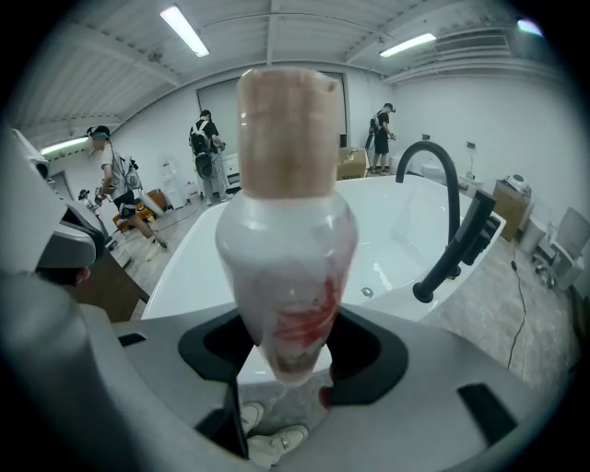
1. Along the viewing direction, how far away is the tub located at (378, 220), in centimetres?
Approximately 92.0 centimetres.
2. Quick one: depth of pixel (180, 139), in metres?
I'd estimate 2.374 metres.
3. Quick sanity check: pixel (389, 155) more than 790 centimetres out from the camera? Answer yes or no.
no
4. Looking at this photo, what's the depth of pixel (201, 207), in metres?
2.573 metres.
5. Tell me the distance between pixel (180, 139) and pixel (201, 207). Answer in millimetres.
Looks like 1893 millimetres.
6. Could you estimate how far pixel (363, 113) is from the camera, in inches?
I'd estimate 106.4 inches.
